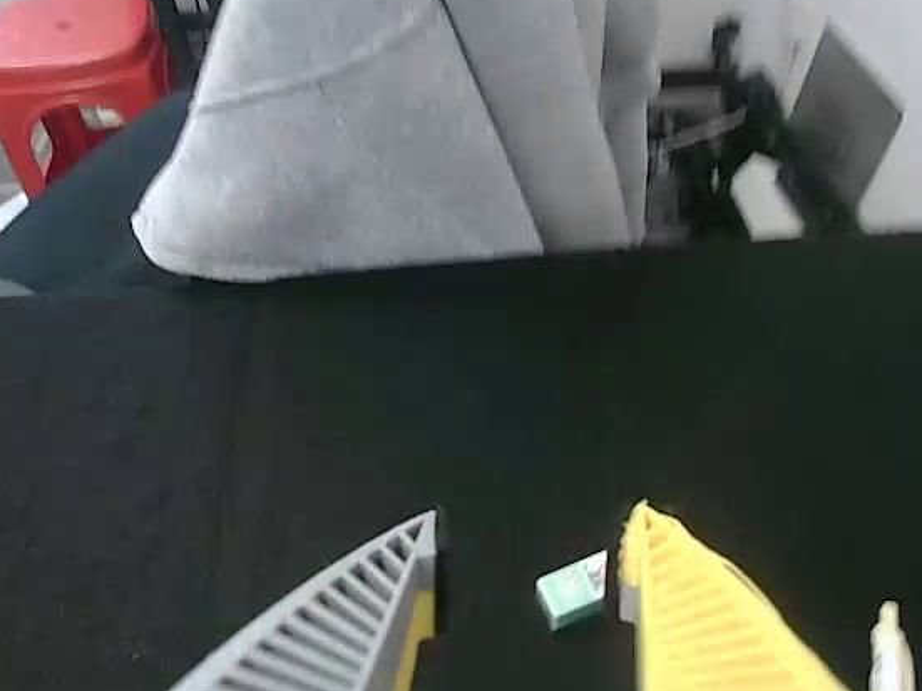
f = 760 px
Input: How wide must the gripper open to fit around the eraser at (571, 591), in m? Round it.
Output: 0.03 metres
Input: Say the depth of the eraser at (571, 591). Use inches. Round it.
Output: 11 inches
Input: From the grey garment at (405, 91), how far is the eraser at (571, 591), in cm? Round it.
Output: 22 centimetres
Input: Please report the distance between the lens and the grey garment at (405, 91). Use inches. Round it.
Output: 13 inches
